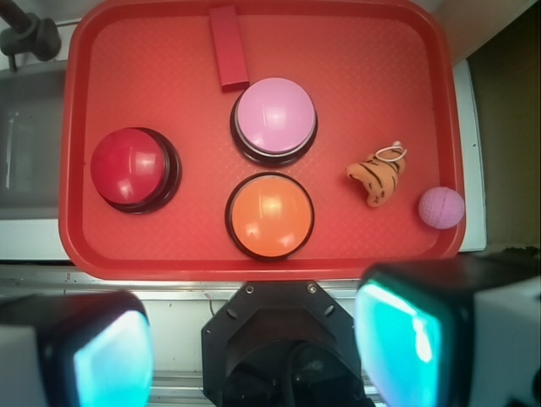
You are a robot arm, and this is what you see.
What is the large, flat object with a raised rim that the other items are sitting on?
It is a plastic serving tray.
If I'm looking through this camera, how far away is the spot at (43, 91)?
284 mm
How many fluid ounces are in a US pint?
There are 16 US fluid ounces in a US pint.
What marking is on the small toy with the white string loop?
Dark stripes
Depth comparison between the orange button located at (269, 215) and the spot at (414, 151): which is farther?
the spot at (414, 151)
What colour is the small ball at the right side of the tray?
Pinkish purple
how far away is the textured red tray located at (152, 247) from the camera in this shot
280 mm
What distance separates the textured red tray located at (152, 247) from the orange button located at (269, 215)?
125 mm
